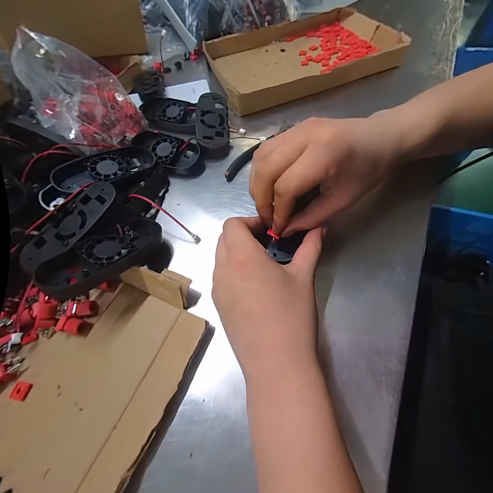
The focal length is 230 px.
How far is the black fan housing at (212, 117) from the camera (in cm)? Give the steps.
Edges: (210, 92), (212, 149)
True size ~ 8.6 cm
Size in the image = sqrt((212 - 210)**2 + (149 - 92)**2) = 57 px
Distance from the camera = focal length * true size / size in the image = 230 * 8.6 / 57 = 34.7 cm
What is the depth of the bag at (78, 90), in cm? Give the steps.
Edges: (13, 45), (144, 129)
True size ~ 21.0 cm
Size in the image = sqrt((144 - 13)**2 + (129 - 45)**2) = 156 px
Distance from the camera = focal length * true size / size in the image = 230 * 21.0 / 156 = 31.0 cm
